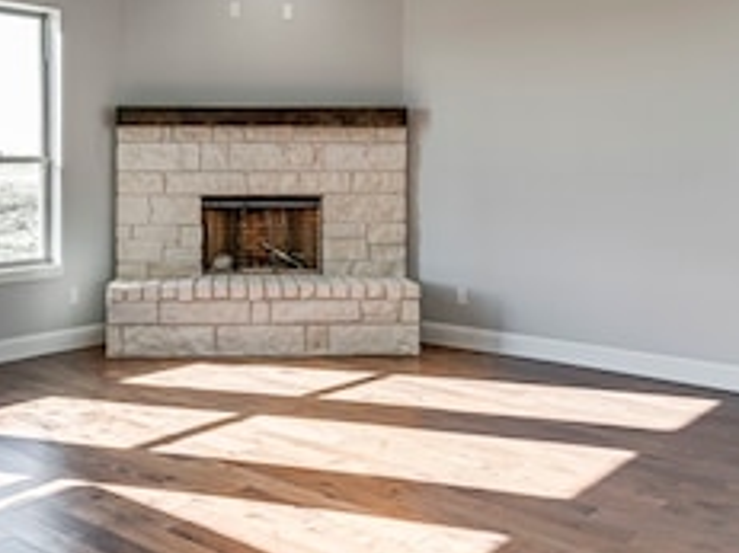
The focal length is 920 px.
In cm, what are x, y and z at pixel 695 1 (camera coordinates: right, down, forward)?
(188, -163, 544)

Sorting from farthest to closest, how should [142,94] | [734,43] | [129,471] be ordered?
[142,94] > [734,43] > [129,471]

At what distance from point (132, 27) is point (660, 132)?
11.9 feet

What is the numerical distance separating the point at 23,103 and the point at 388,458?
3556 mm

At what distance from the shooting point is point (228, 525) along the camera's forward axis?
133 inches

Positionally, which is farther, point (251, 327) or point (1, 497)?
point (251, 327)

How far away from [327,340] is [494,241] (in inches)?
52.1

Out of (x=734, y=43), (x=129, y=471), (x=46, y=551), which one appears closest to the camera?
(x=46, y=551)

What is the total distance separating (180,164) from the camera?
252 inches

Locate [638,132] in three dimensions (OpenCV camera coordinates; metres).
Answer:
(1.61, -0.91, 5.75)

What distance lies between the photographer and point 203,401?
5.03m

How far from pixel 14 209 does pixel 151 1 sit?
1799mm

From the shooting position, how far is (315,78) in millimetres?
6624

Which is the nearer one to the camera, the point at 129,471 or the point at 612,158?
the point at 129,471

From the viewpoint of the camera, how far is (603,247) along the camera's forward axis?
596 cm

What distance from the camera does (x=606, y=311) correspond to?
599 cm

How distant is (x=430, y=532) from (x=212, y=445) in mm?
1283

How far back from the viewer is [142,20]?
6345 mm

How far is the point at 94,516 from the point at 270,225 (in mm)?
3634

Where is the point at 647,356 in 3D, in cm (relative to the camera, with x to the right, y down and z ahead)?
(164, 44, 586)

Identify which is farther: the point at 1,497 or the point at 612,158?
the point at 612,158

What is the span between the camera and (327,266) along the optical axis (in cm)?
672

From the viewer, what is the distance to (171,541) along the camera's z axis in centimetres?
321
